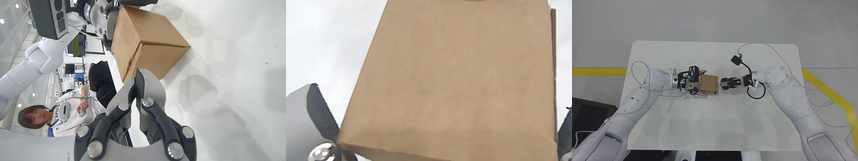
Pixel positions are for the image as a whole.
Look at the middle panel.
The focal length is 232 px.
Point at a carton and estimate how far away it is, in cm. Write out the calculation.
Pixel: (458, 66)
Endpoints: (356, 84), (555, 88)
Apparent size = √((555 − 356)² + (88 − 84)²) = 199 px
Actual size ≈ 8.3 cm
Depth = focal length × actual size / apparent size = 232 × 8.3 / 199 = 9.7 cm
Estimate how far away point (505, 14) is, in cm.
11.0
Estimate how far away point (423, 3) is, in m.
0.12
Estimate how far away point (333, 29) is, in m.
0.21
